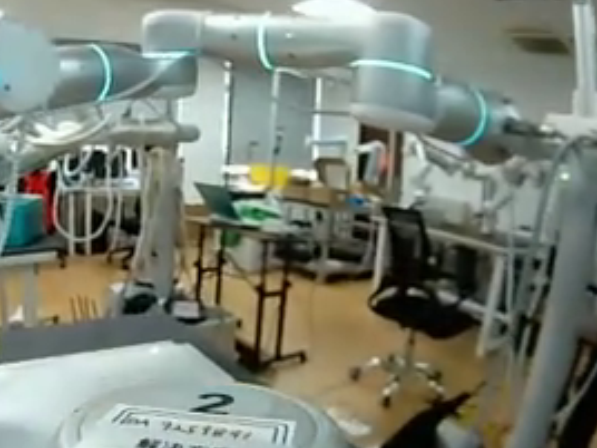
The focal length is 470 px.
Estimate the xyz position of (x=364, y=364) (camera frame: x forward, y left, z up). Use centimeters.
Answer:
(257.8, -38.7, -77.8)

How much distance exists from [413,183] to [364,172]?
1.998m

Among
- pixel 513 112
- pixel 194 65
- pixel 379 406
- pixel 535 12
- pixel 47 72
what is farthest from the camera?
pixel 535 12

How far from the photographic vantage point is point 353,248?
4812 millimetres

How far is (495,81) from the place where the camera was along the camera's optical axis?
481.1 centimetres

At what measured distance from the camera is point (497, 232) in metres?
3.317

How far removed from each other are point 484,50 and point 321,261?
2.941m

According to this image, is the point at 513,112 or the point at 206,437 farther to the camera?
the point at 513,112

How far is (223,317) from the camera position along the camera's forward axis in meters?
2.287

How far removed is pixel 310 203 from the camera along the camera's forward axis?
4484 millimetres

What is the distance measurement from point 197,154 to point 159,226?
8.811ft

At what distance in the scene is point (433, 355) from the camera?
284.5 cm

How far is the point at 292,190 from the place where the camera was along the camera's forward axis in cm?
461.4

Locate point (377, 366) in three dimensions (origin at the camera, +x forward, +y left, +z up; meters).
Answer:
(2.568, -0.465, -0.787)

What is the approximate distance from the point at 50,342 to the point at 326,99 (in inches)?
203.19

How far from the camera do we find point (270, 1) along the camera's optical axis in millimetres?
4106

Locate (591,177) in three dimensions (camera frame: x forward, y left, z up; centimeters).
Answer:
(84.2, -61.0, 12.3)

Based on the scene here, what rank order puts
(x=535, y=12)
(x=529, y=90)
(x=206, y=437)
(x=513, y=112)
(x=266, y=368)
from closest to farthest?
(x=206, y=437) → (x=513, y=112) → (x=266, y=368) → (x=535, y=12) → (x=529, y=90)

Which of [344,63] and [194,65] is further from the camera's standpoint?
[194,65]

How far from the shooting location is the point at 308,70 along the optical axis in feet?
2.485

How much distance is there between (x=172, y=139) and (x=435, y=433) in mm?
1650

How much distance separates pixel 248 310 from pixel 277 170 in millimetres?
2085

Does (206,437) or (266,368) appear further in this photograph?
(266,368)
